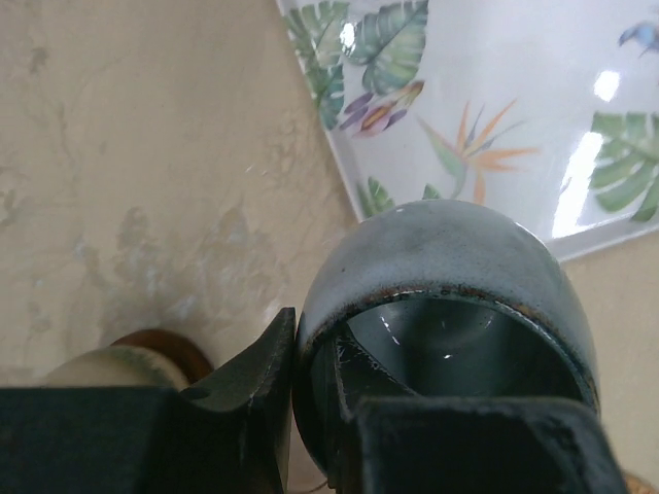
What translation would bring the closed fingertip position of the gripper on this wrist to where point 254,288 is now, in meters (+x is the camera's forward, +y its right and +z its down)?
(0.154, -0.052, 0.004)

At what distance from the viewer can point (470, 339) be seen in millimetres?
171

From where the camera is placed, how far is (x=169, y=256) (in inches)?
12.30

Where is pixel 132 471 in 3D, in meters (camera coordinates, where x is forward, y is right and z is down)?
(0.029, -0.015, 0.016)

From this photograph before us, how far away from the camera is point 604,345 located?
26.5cm

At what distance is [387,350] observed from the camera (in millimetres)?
179

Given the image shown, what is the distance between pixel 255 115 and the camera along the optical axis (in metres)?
0.30

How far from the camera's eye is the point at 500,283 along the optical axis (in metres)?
0.10

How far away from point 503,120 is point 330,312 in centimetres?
21.5

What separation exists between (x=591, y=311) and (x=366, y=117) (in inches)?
7.94

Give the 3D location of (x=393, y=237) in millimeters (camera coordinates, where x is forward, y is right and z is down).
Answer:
(125, 18, -4)

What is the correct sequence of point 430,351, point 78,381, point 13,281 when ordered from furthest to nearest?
point 13,281 > point 78,381 > point 430,351

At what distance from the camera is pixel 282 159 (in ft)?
0.97

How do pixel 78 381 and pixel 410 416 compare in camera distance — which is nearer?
pixel 410 416

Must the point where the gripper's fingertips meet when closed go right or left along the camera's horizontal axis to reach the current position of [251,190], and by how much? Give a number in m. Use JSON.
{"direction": "left", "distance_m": 0.054}

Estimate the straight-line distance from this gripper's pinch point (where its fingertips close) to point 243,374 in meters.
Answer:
0.06

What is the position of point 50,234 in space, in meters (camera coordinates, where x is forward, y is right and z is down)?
(0.328, -0.235, -0.014)

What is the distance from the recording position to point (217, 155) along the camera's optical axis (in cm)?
30.3

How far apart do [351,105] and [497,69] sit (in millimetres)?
100

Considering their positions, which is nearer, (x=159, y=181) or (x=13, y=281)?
(x=159, y=181)

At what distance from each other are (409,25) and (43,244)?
1.096 ft

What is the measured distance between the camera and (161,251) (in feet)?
1.03

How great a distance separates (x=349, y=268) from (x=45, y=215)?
1.050ft

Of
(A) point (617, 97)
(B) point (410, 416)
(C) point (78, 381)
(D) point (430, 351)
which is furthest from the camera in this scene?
(A) point (617, 97)

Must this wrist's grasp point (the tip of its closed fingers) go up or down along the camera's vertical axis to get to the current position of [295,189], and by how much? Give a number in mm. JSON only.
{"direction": "up", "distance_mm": 69}

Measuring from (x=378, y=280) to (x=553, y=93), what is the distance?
0.23 metres

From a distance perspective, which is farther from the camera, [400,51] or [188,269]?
[188,269]
